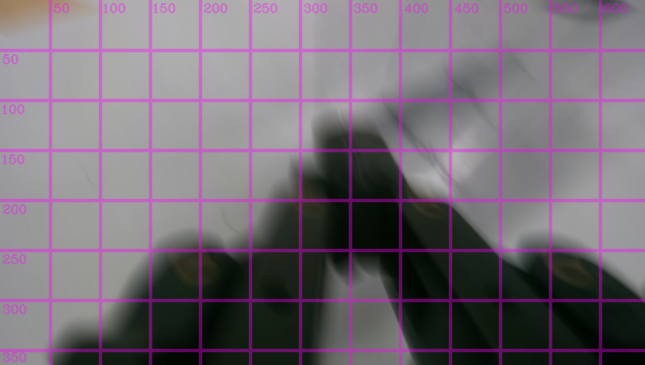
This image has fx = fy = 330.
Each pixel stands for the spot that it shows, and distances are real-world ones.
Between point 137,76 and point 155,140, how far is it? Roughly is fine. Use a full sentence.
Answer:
Going straight from point 155,140 to point 137,76 covers 4 centimetres.
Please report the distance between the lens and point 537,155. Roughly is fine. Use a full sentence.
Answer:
Along the camera's viewing axis, point 537,155 is 15 centimetres out.
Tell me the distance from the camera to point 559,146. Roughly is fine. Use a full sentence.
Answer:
The range from the camera to point 559,146 is 16 centimetres.
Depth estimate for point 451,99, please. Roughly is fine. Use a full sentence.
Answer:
Looking through the camera, point 451,99 is about 17 centimetres away.
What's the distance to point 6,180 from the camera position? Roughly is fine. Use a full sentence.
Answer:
The distance from the camera to point 6,180 is 14 centimetres.
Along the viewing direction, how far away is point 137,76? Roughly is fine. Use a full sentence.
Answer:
Along the camera's viewing axis, point 137,76 is 17 centimetres out.
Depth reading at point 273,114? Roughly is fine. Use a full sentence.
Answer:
Point 273,114 is at a depth of 16 centimetres.
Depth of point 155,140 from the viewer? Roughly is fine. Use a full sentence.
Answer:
Point 155,140 sits 15 centimetres from the camera.
